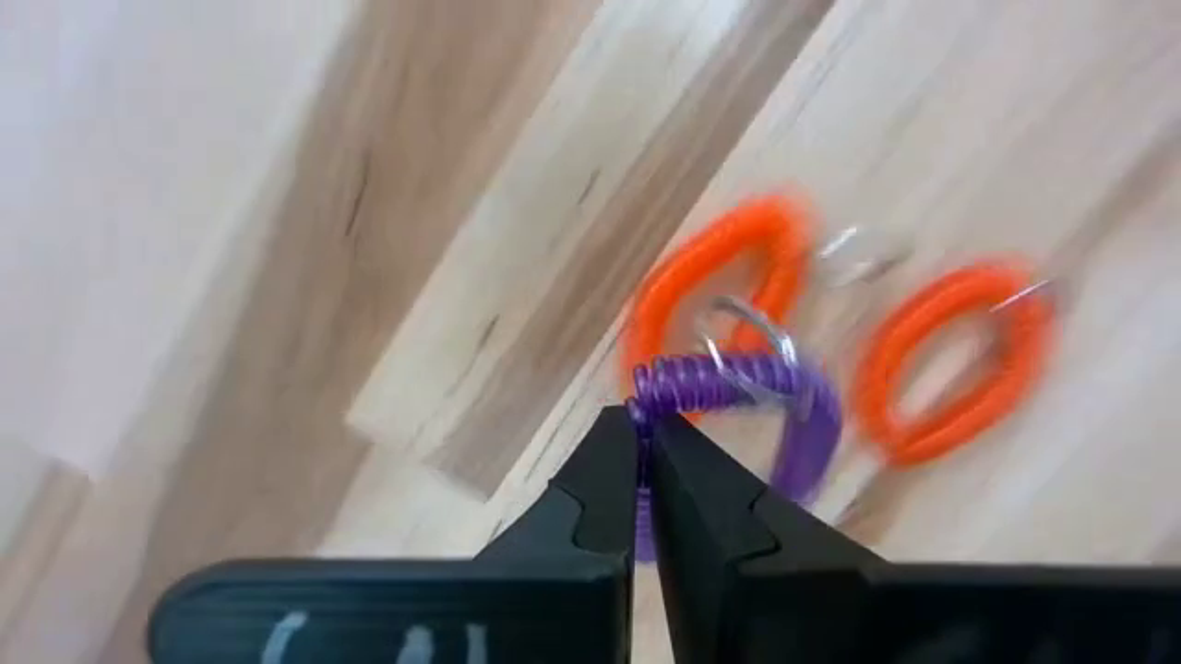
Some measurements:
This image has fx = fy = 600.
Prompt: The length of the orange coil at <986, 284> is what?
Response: My estimate is 2.2 inches.

